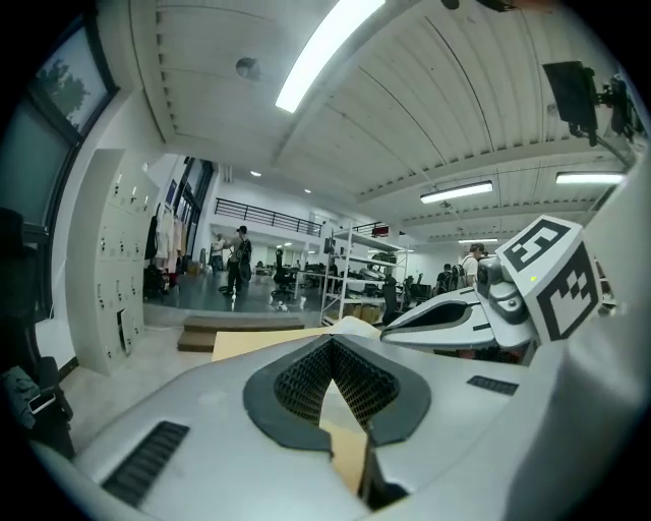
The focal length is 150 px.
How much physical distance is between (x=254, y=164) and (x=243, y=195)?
4.457 m

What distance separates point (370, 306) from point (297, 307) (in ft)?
4.868

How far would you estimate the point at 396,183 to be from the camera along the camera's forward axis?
8.029 feet

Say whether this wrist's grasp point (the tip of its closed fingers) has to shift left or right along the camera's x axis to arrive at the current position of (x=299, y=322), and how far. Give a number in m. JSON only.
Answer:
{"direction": "left", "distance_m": 0.478}

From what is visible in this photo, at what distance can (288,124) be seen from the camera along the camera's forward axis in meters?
1.498

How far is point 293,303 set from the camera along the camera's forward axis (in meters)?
3.245

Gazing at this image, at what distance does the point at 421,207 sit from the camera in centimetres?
315.7

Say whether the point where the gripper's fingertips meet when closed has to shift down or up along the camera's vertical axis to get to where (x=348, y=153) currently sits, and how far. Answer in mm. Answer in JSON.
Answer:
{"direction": "up", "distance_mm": 1601}

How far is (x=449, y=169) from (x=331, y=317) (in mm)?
3066

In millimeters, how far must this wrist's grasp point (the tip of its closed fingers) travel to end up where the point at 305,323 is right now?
2773

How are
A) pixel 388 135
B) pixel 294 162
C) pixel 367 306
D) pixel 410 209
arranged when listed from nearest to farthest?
pixel 388 135 → pixel 294 162 → pixel 367 306 → pixel 410 209

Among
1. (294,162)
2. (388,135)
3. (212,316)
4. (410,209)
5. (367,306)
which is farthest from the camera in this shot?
(410,209)

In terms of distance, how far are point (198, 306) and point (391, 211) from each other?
4.514m

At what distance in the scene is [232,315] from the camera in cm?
205.7

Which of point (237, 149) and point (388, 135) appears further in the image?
point (237, 149)

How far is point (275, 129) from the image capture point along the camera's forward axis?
1581mm

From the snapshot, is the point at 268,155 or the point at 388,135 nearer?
the point at 388,135

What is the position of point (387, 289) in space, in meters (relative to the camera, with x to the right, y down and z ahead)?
(0.956, 0.485, 2.405)

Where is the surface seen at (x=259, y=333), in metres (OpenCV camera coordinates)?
(-0.372, 0.398, 0.747)

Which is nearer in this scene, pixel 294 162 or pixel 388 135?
pixel 388 135

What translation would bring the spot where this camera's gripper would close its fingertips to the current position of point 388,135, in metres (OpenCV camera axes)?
(0.717, -1.572, 1.399)

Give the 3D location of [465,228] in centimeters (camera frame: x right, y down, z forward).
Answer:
(404.6, -93.4, 362.5)

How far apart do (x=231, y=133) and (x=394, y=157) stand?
2332 mm

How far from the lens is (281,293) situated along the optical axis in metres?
4.000

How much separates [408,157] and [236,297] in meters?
3.963

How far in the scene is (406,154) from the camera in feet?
5.727

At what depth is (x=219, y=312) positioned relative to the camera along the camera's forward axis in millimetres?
1956
